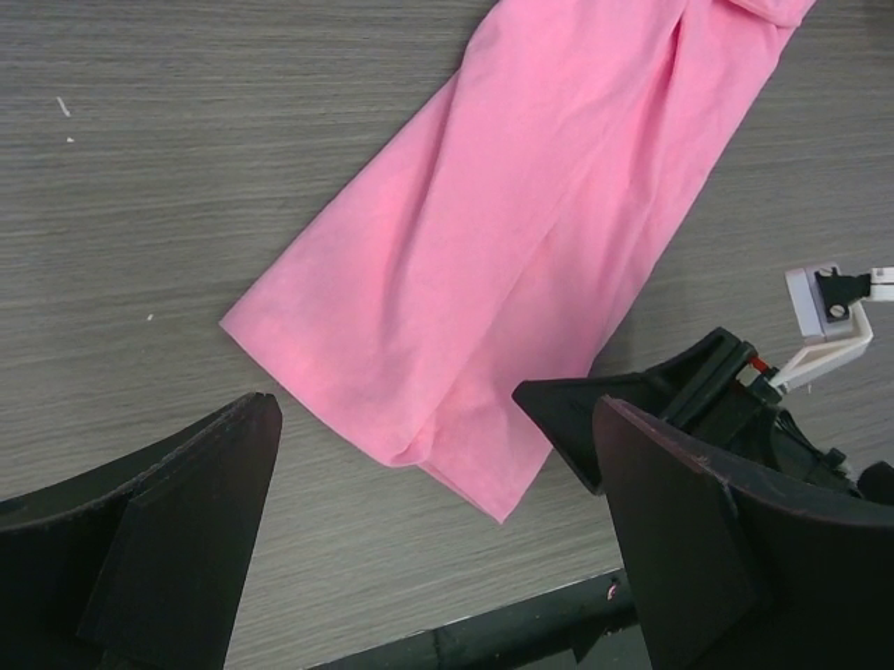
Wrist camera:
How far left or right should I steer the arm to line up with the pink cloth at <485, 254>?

2.8 centimeters right, approximately.

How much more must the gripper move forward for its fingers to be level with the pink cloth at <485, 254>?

17.3 centimeters from the fingertips.

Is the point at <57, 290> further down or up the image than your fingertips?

In the image, the point at <57, 290> appears further up.

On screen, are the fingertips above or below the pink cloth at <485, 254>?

In the frame, the fingertips are below the pink cloth at <485, 254>.

